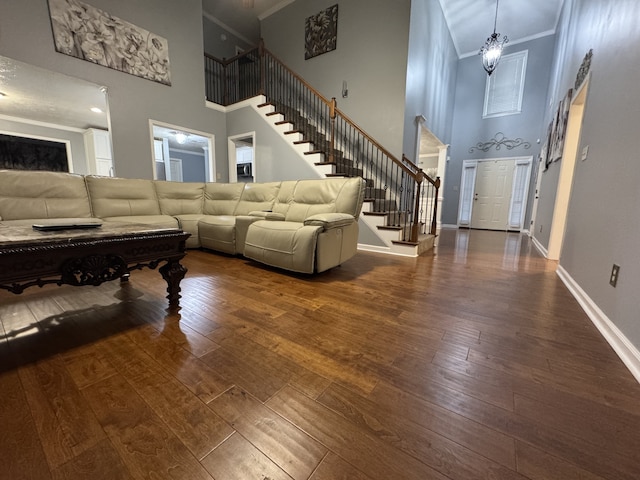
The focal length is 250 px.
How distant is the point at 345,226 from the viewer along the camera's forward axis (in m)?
2.59

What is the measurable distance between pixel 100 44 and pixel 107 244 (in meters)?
4.31

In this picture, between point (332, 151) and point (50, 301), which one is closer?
point (50, 301)

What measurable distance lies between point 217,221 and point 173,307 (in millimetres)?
1729

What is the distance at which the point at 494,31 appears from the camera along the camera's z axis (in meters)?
5.61

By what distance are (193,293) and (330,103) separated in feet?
11.6

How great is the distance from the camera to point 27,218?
8.41ft

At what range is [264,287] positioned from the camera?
6.98 feet

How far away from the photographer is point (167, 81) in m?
4.51

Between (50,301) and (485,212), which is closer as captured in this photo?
(50,301)

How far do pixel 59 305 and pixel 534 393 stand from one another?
8.76 feet

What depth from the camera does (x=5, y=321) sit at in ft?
4.78

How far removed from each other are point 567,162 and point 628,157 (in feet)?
6.72

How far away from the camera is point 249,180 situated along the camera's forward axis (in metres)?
7.57

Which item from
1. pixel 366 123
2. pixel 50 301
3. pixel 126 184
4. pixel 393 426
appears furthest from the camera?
pixel 366 123

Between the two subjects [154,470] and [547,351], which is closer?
[154,470]

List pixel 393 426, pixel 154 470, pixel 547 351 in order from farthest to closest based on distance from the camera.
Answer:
pixel 547 351 > pixel 393 426 > pixel 154 470

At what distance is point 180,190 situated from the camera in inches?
154

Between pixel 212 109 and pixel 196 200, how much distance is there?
8.10 feet

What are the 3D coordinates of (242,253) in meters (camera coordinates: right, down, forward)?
(-0.93, 0.16, 3.05)

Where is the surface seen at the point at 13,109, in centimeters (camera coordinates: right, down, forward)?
(-545, -232, 452)

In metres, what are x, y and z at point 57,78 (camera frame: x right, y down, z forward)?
(-3.68, -2.26, 3.56)

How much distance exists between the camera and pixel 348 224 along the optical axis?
2609mm
